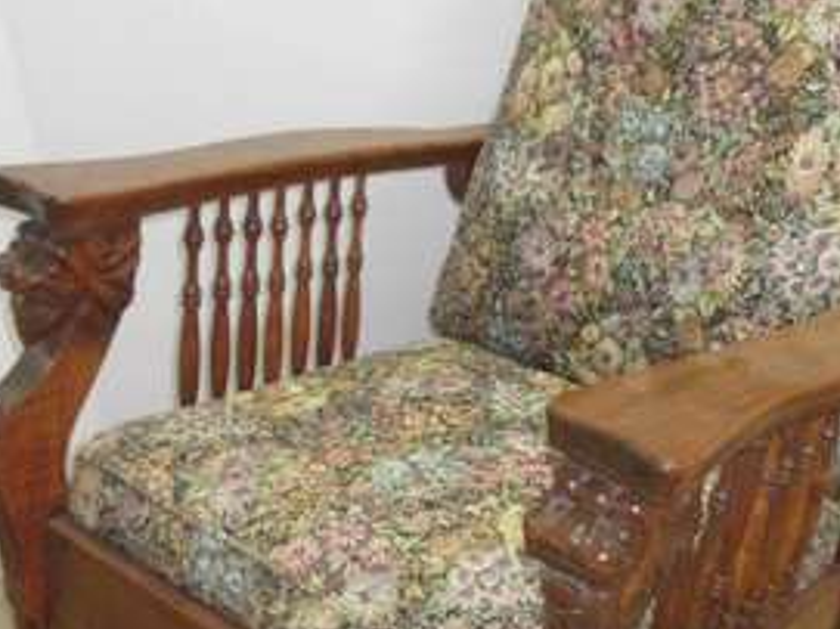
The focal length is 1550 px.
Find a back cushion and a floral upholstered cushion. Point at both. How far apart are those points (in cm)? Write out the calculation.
Back cushion: pixel (764, 1), depth ≈ 127.2 cm
Floral upholstered cushion: pixel (361, 522), depth ≈ 111.7 cm
Gap across the image ≈ 52.5 cm
Depth gap = 127.2 - 111.7 = 15.5 cm
Straight-line distance = sqrt(gap across the image^2 + depth gap^2) = sqrt(52.5^2 + 15.5^2) = 54.7 cm
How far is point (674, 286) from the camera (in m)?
1.30
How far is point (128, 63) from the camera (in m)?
1.52
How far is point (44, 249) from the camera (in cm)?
116.9
